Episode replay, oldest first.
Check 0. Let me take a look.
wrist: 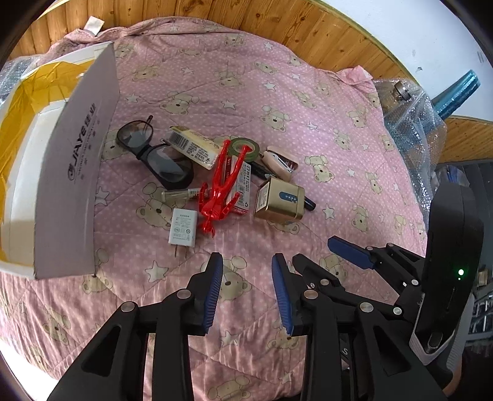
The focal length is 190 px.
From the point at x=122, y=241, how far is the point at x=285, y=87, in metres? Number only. 0.440
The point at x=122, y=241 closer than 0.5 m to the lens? yes
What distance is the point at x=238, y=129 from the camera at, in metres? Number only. 0.295
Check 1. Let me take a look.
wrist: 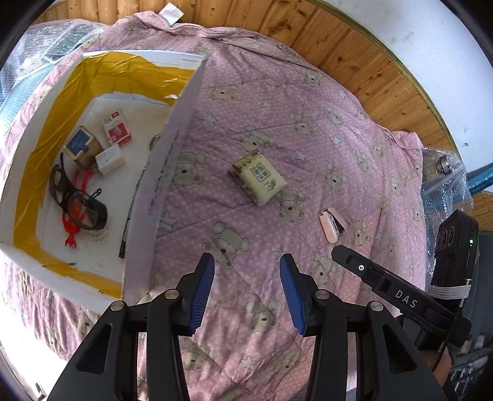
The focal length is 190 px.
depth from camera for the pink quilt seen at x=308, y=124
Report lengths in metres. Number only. 0.368
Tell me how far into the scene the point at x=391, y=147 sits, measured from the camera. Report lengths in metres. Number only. 0.462
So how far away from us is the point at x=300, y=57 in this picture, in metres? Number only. 0.361
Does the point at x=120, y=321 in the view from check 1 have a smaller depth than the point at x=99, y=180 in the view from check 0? yes
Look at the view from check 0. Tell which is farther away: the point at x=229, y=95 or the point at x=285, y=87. point at x=285, y=87
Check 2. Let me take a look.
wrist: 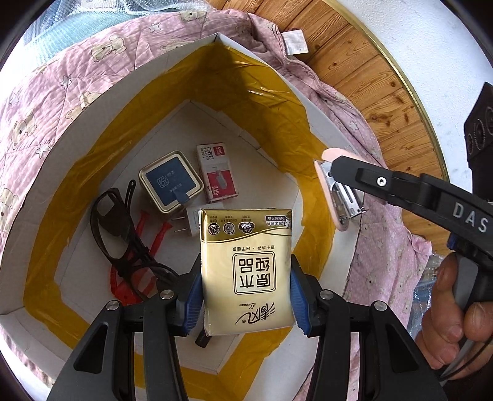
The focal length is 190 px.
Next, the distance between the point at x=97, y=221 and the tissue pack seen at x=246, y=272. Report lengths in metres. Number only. 0.160
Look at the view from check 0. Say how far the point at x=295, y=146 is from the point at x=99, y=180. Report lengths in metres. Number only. 0.329
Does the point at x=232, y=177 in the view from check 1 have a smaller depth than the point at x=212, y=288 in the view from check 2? no
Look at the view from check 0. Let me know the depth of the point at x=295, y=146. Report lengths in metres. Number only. 0.325
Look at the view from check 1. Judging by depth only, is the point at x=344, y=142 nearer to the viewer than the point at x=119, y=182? no
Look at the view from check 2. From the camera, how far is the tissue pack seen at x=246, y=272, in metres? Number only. 0.097
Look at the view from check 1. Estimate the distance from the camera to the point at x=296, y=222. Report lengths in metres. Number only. 0.308
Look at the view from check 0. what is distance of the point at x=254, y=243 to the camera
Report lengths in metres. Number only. 0.251
